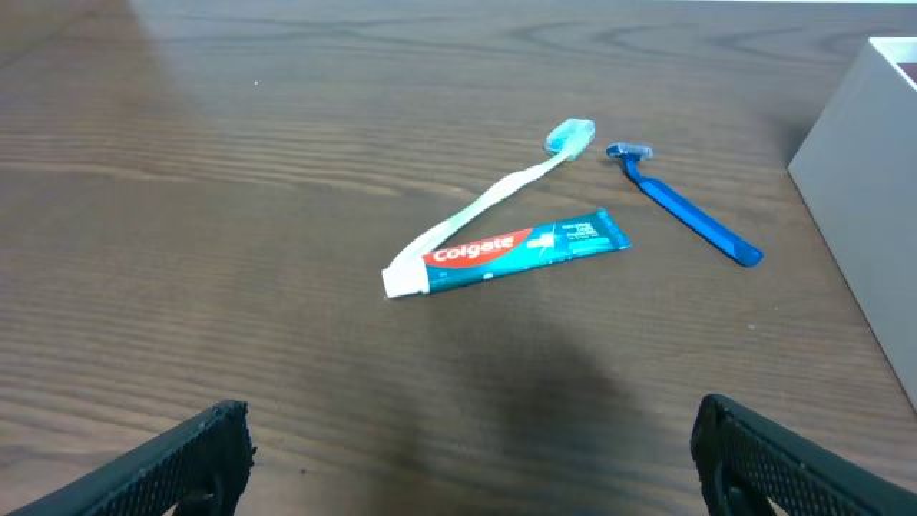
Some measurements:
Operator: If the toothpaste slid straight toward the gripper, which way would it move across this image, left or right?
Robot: Left
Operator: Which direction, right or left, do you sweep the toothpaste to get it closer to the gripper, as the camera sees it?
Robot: Left
